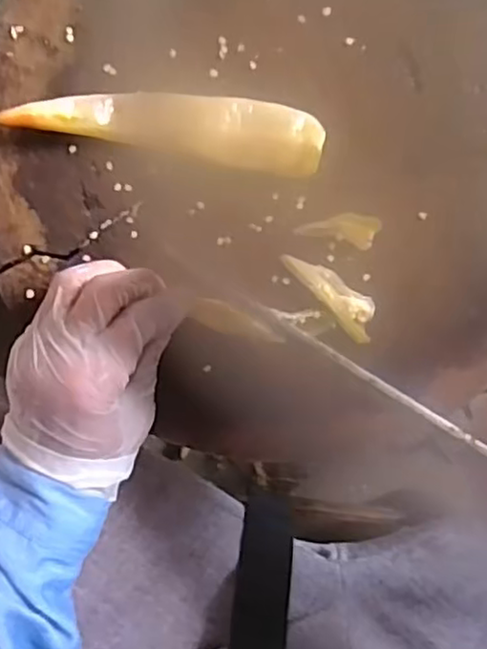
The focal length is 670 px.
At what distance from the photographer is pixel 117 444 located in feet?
1.10

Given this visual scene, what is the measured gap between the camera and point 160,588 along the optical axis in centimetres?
40.1

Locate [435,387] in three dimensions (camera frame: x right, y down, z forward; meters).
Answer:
(0.110, 0.035, 0.397)

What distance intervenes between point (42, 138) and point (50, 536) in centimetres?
21.4

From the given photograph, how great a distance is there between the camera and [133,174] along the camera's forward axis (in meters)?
0.37

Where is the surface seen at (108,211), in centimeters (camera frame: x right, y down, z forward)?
(-7.7, -6.5, 37.3)

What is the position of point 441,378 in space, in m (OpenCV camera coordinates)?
(0.113, 0.030, 0.397)

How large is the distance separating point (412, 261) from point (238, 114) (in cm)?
12.9

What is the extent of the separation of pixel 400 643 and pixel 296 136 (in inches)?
11.82

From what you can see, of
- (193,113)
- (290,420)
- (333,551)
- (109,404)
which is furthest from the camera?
(290,420)

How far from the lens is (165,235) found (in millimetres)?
377

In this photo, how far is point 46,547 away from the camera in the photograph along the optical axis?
32.1 cm

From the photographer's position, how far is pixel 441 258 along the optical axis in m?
0.39

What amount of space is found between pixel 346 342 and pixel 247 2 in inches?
7.84

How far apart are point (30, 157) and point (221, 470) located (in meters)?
0.51

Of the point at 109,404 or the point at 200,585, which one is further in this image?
the point at 200,585

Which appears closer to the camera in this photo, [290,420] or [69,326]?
[69,326]

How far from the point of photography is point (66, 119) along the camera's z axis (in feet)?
1.15

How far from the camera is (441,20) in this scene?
1.224 ft

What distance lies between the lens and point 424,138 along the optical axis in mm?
383

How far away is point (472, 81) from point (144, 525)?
32.6cm

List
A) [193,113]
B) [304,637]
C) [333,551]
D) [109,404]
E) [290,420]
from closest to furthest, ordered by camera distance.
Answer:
1. [109,404]
2. [193,113]
3. [304,637]
4. [333,551]
5. [290,420]
